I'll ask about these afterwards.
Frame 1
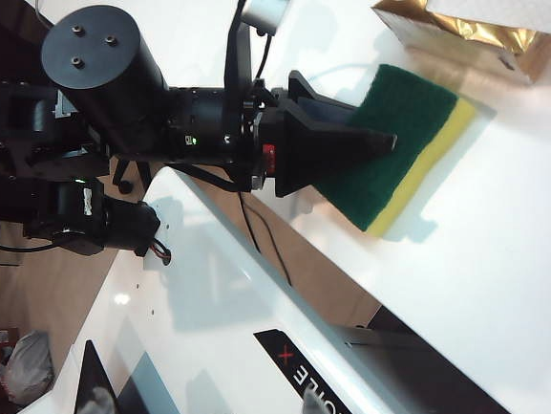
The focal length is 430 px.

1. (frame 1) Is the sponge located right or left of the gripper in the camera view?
right
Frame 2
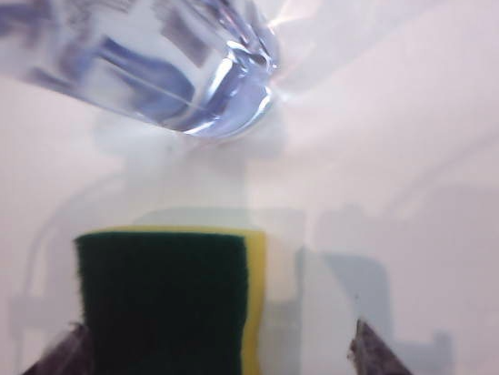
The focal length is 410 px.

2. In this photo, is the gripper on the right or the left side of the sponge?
right
